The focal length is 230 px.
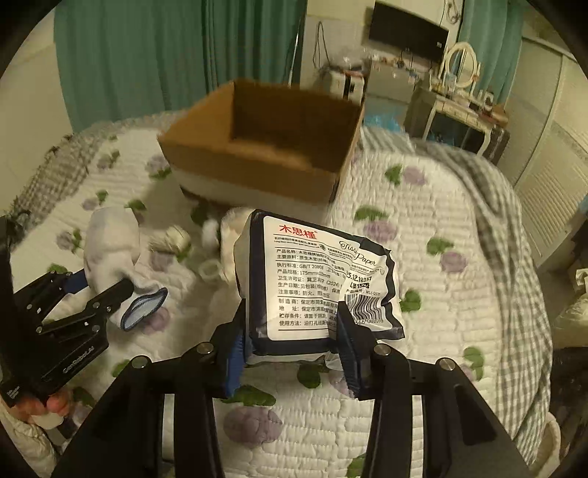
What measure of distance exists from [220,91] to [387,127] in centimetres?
142.0

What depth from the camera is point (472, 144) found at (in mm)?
1612

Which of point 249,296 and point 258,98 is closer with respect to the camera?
point 249,296

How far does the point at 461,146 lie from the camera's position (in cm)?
178.3

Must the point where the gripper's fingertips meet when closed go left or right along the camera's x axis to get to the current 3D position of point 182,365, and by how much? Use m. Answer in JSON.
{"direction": "left", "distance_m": 0.039}

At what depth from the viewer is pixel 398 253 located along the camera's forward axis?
0.276m

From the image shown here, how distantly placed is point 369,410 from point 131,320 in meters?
0.224

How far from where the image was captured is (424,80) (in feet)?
4.586

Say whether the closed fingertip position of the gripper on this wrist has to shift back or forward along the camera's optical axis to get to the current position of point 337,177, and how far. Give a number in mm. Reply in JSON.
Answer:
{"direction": "forward", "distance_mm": 66}

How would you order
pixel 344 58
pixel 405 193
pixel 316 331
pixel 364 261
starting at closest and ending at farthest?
1. pixel 316 331
2. pixel 364 261
3. pixel 405 193
4. pixel 344 58

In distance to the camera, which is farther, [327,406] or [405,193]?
[405,193]

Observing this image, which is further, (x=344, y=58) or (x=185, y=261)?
(x=344, y=58)

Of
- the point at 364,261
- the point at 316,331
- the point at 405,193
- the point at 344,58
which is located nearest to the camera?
the point at 316,331

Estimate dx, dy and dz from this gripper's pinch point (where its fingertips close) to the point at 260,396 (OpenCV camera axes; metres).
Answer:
(-0.031, 0.099, 0.043)

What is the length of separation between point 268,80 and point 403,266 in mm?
2213

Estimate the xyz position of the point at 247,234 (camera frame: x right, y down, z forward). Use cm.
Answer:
(-2.4, -0.7, 11.8)

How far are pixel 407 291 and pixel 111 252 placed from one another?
313mm

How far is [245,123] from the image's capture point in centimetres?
36.6

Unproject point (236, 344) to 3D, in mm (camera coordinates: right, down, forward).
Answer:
(-21, 37, 79)

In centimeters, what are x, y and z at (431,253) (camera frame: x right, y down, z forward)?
(18.9, 0.9, 26.9)

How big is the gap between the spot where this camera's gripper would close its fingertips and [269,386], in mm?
106

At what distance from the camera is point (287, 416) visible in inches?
6.19

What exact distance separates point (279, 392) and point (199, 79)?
90.97 inches

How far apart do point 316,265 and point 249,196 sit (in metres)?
0.163

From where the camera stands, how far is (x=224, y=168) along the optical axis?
22.3cm

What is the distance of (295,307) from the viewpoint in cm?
9.9

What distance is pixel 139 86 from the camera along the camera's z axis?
86.5 centimetres
